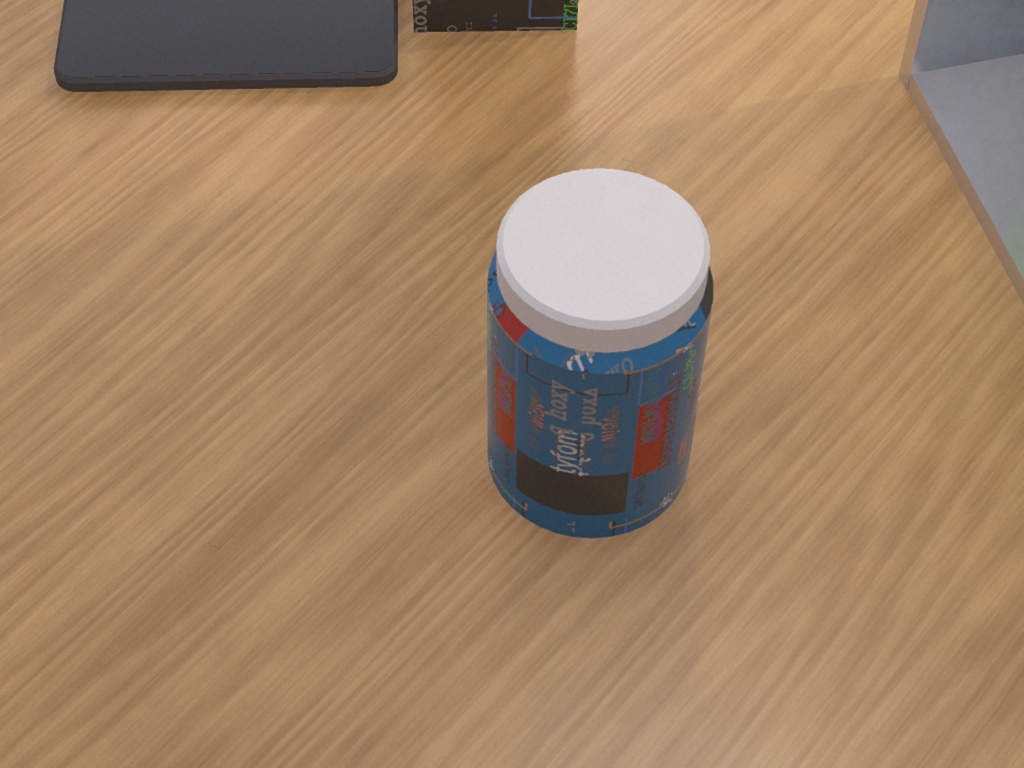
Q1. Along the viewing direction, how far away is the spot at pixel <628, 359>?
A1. 58.5 cm

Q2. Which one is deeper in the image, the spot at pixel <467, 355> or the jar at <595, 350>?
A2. the spot at pixel <467, 355>

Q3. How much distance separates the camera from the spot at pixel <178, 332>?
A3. 72.1 cm

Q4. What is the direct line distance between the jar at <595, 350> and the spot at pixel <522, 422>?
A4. 5.2 cm

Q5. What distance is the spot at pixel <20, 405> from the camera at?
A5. 70.0 cm

